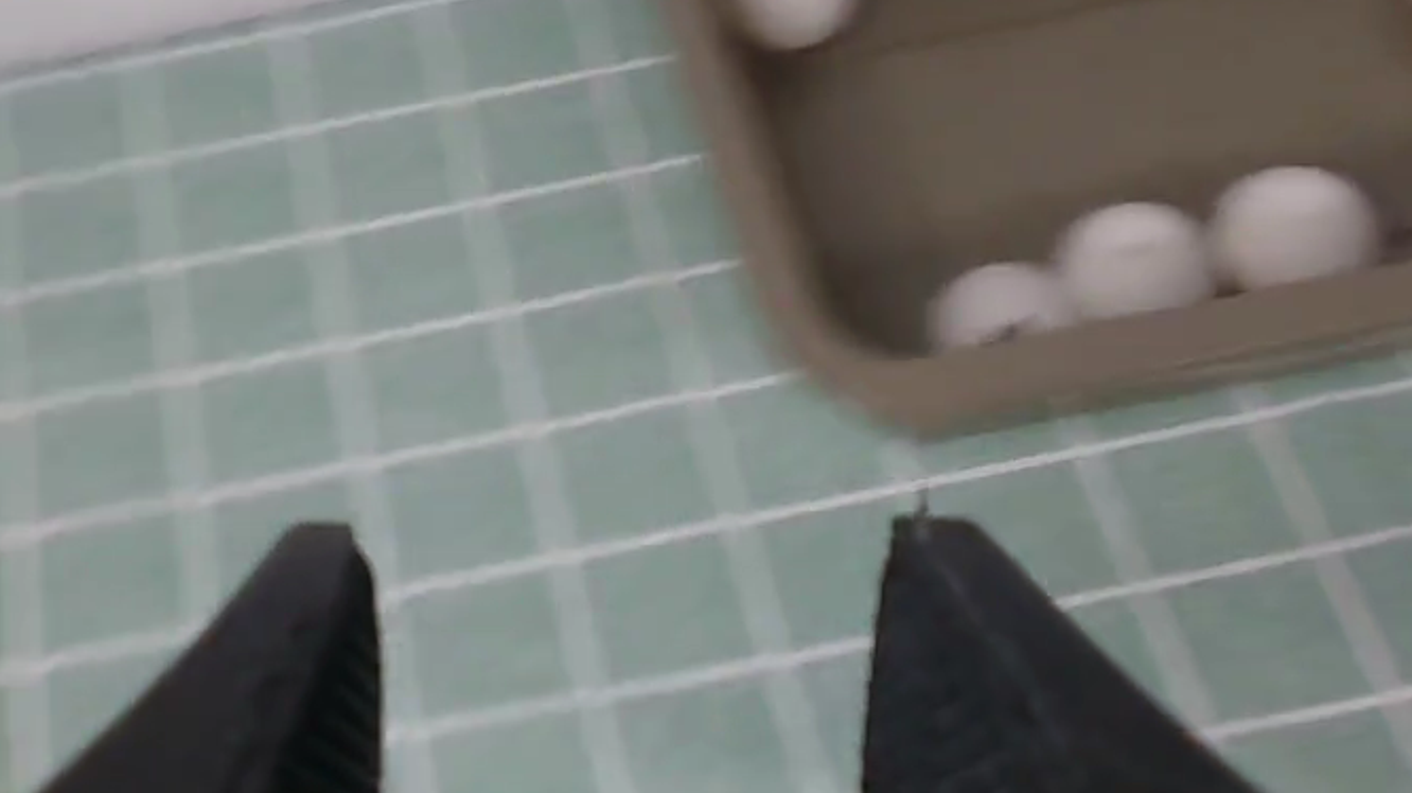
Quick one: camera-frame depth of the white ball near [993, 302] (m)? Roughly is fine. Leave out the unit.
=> 0.48
